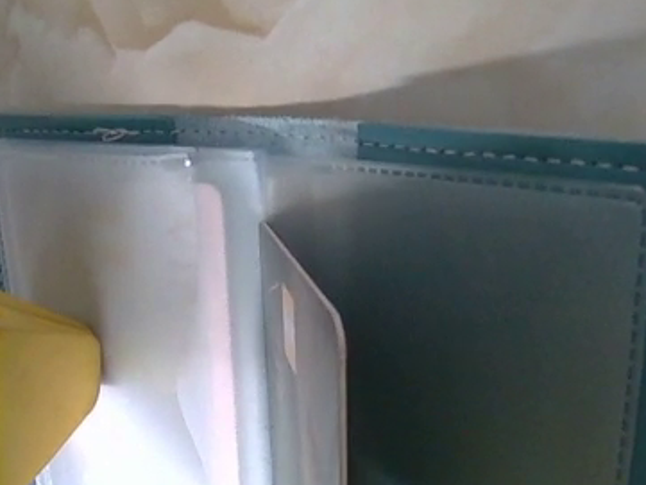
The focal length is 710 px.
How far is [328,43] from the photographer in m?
0.114

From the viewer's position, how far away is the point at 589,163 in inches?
3.76

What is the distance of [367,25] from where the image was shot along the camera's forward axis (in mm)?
110

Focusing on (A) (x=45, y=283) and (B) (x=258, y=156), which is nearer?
(B) (x=258, y=156)

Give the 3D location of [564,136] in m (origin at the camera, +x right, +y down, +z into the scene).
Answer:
(0.033, -0.014, 0.098)

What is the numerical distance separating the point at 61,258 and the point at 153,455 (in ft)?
0.147

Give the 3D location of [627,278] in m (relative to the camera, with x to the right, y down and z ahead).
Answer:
(0.041, 0.005, 0.094)

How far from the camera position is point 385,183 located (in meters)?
0.110

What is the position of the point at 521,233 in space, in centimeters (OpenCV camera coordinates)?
(2.8, -0.1, 10.0)

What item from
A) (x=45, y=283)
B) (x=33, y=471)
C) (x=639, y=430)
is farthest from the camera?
(x=45, y=283)

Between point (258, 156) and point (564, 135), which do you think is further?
point (258, 156)

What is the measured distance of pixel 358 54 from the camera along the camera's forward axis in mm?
112

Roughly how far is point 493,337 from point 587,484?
0.026 metres

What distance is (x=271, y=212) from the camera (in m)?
0.120

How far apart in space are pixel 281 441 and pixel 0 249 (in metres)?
0.081

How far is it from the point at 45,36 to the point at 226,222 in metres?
0.059

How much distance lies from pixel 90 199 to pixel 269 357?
1.90 inches

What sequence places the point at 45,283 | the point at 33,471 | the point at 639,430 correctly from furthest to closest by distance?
the point at 45,283 > the point at 33,471 > the point at 639,430

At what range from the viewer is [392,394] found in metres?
0.115

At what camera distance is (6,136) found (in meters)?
0.152

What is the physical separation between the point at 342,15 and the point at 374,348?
52 mm

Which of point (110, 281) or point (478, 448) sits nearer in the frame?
point (478, 448)

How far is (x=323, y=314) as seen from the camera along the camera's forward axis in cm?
8.8
